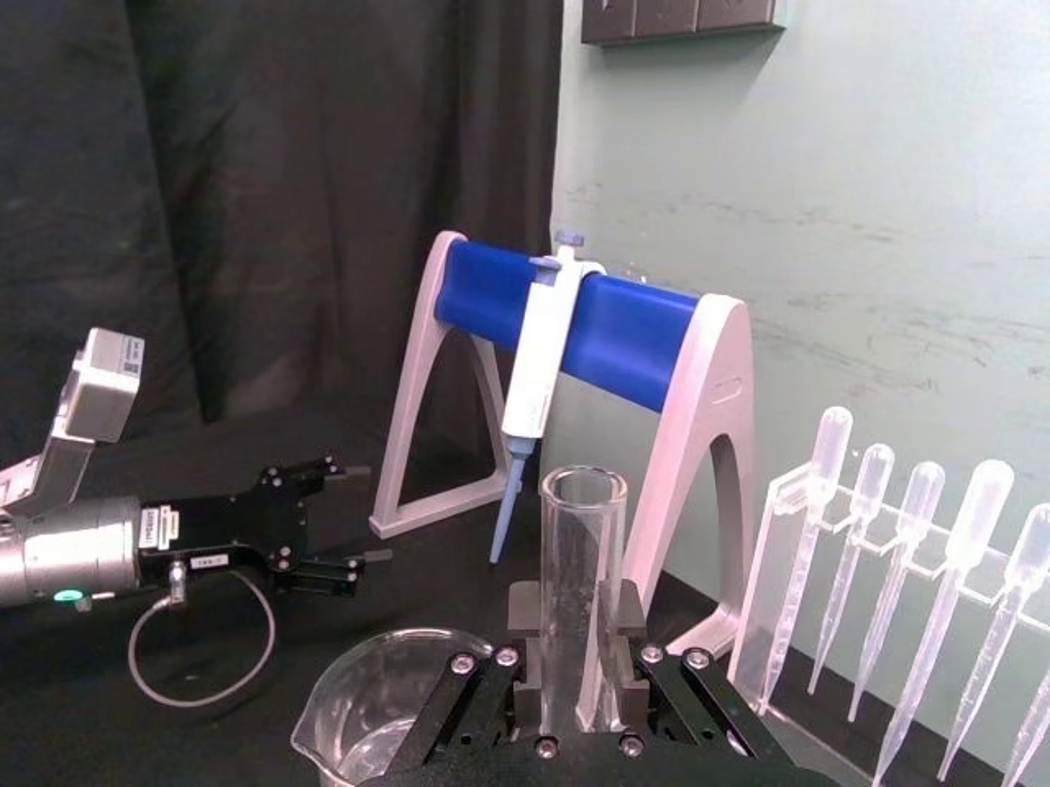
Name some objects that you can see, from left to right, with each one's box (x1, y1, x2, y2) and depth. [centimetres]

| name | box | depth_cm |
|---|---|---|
| clear glass beaker | [290, 628, 492, 787] | 31.3 |
| white micropipette | [489, 233, 605, 564] | 41.0 |
| clear acrylic rack | [728, 408, 1050, 787] | 68.5 |
| white micropipette | [758, 407, 853, 715] | 32.1 |
| white micropipette | [809, 444, 894, 694] | 31.0 |
| white micropipette | [848, 461, 945, 721] | 29.3 |
| white micropipette | [873, 461, 1014, 787] | 27.0 |

